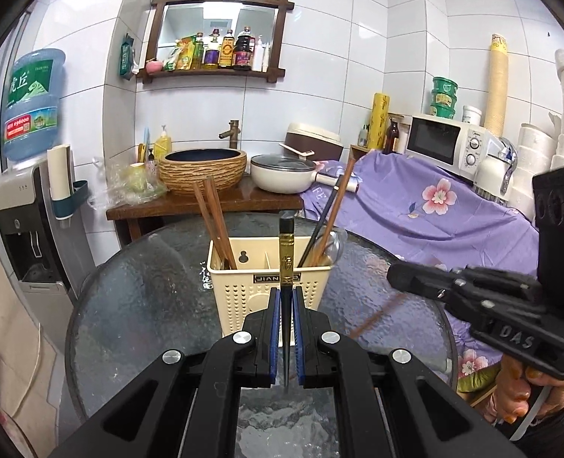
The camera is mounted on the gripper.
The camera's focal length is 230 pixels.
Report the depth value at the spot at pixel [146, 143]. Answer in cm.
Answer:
97.3 cm
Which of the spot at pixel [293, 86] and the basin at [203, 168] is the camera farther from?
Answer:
The spot at pixel [293, 86]
